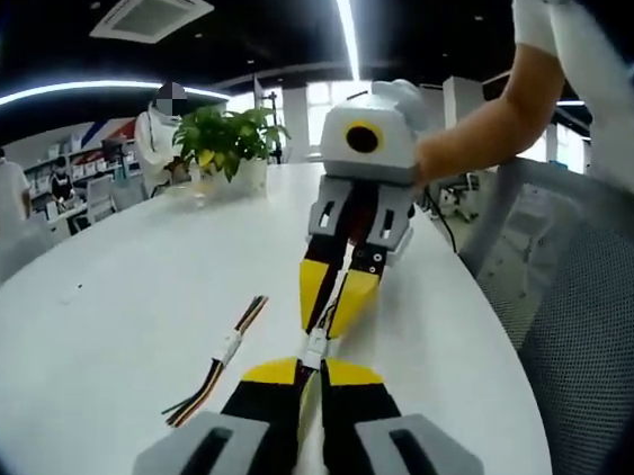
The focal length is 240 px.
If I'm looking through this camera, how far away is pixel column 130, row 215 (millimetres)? 709 mm
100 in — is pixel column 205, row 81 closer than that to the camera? nope
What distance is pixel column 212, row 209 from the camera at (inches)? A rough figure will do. 25 in
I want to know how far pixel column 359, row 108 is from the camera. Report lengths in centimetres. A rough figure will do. 15 cm
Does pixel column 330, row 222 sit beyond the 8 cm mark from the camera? yep
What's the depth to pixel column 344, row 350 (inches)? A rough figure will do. 7 in
